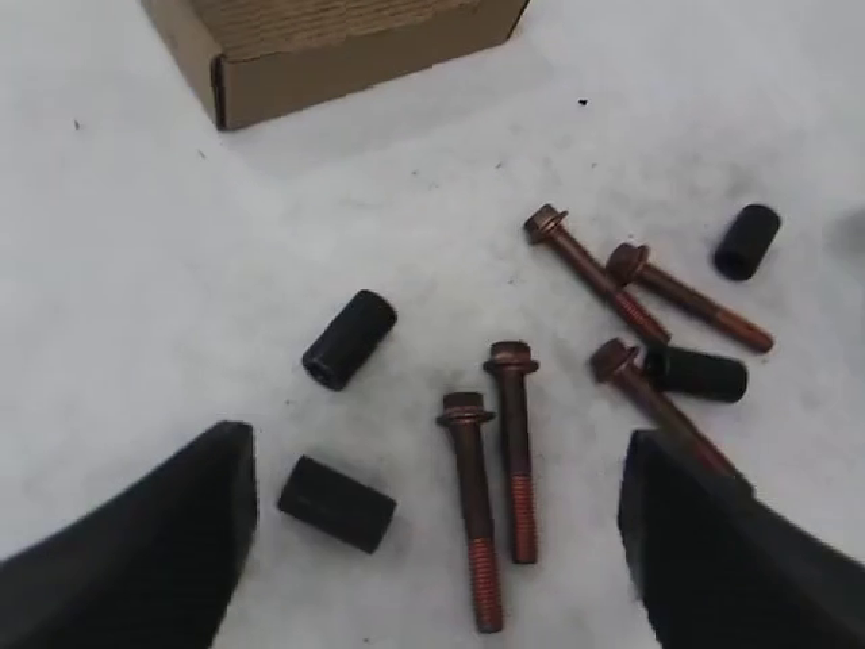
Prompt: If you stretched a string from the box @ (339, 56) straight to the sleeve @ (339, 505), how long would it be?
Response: roughly 0.167 m

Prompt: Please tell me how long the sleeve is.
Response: That's around 0.034 m.

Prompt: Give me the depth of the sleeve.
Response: Maybe 0.206 m.

